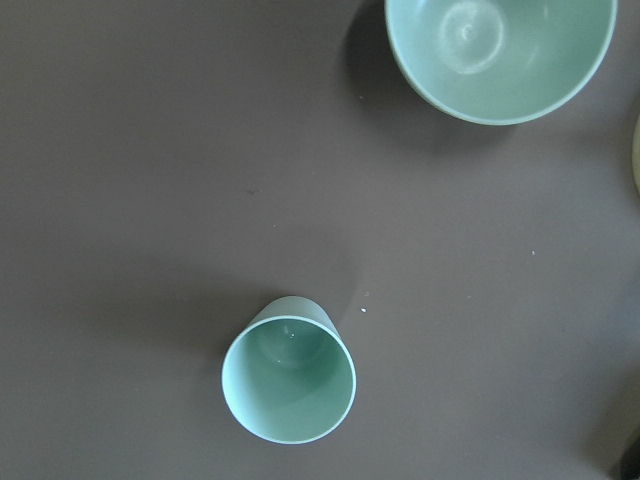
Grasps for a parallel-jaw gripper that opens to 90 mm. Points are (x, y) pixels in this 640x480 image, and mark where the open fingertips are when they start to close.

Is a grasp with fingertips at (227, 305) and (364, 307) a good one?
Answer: No

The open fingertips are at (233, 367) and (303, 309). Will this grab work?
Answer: No

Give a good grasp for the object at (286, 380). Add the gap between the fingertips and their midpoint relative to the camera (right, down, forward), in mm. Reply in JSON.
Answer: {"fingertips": [[220, 359], [360, 370]], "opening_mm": 90, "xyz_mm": [-19, 81, 295]}

